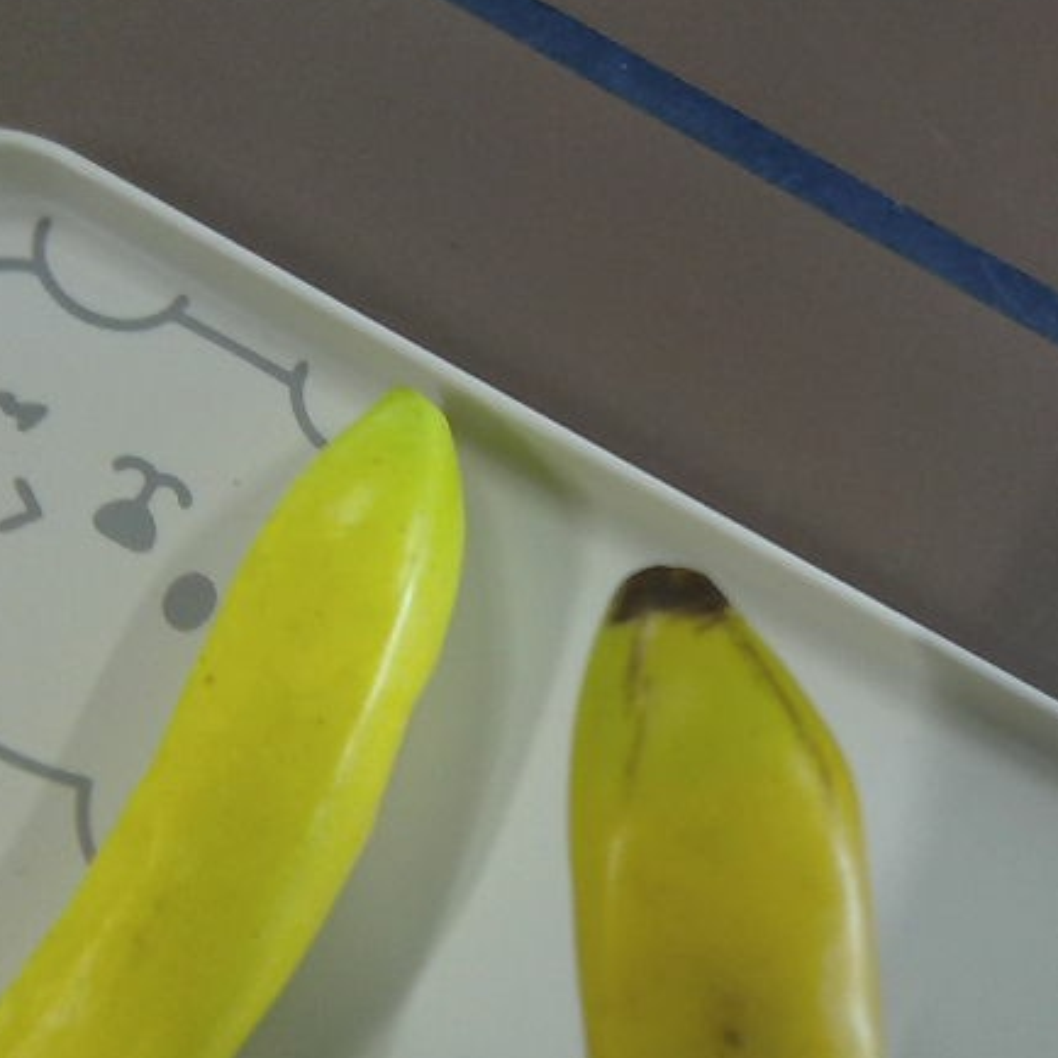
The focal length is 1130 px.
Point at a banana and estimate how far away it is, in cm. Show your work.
Pixel: (184, 932)
Edge pixels: (154, 761), (341, 889)
Size in the image = √((341 − 154)² + (889 − 761)²) = 227 px
True size ≈ 3.5 cm
Depth = focal length × true size ÷ size in the image = 1130 × 3.5 ÷ 227 = 17.4 cm
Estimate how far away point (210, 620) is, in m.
0.21
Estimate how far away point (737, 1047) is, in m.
0.12
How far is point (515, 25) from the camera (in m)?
0.23
